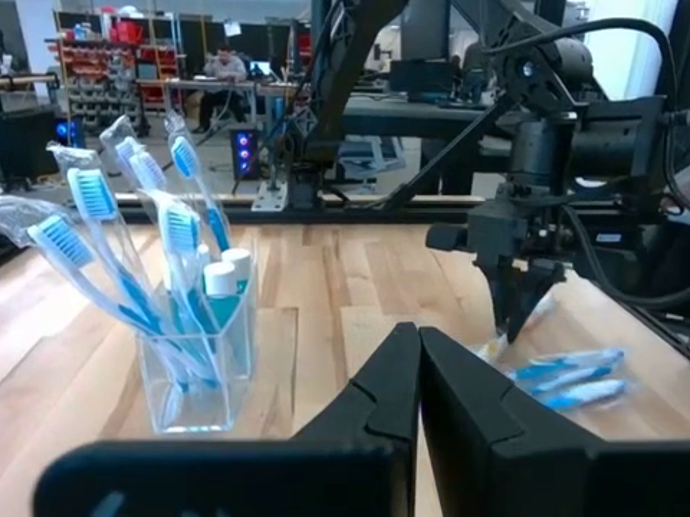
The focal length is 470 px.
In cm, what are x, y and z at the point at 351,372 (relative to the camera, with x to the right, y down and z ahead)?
(0.7, 10.5, 43.0)

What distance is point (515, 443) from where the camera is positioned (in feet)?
0.181

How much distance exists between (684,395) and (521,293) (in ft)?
0.555

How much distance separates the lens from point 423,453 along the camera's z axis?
0.346 metres

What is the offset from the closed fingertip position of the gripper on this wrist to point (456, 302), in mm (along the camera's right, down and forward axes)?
(115, 32, 434)

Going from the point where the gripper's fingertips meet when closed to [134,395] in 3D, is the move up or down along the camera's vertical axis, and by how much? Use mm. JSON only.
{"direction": "down", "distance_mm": 95}

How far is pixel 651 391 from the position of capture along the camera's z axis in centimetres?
40.1

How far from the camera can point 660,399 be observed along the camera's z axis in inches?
15.45

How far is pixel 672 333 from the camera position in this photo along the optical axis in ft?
1.501

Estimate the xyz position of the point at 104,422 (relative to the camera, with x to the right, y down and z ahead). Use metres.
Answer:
(-0.187, 0.129, 0.373)

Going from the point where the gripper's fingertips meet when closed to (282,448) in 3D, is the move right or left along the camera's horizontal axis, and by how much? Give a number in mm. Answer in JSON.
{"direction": "left", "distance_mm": 22}

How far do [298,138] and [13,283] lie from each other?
1.351 ft

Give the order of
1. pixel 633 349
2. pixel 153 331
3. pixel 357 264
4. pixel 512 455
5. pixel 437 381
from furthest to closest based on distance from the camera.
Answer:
pixel 357 264 → pixel 633 349 → pixel 153 331 → pixel 437 381 → pixel 512 455

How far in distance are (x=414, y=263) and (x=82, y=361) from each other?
40.2cm

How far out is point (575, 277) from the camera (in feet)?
2.002

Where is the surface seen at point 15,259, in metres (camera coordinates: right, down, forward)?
(-0.429, 0.001, 0.631)

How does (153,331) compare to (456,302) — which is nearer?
(153,331)

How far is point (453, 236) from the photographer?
48.0 cm

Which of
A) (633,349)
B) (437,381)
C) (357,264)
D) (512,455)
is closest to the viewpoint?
(512,455)

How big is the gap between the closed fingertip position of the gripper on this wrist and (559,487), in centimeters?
6.8

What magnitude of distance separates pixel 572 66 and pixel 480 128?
36.4cm

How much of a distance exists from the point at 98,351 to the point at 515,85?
0.457 metres

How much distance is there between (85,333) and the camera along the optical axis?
479 mm

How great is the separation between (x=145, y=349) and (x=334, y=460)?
1.099 ft

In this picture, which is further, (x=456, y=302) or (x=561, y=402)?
(x=456, y=302)

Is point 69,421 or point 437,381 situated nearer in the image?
point 437,381

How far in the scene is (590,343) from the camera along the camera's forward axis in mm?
466
